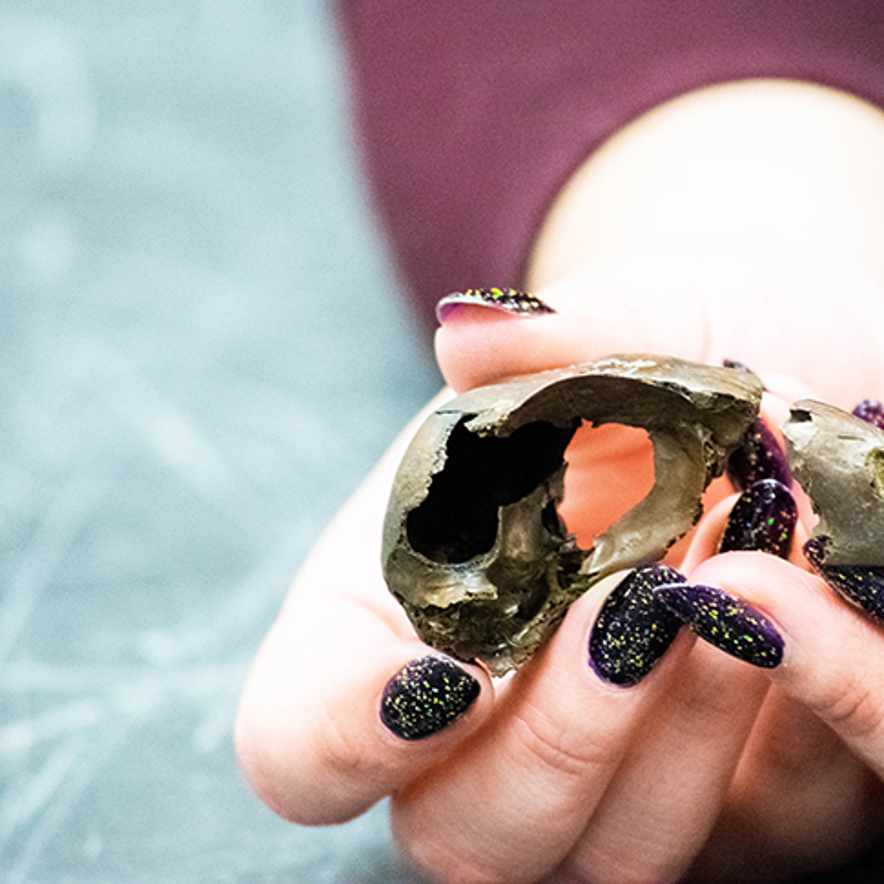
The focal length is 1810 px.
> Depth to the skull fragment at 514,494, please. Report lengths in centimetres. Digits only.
24.2
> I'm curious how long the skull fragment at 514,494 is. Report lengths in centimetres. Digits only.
5.1
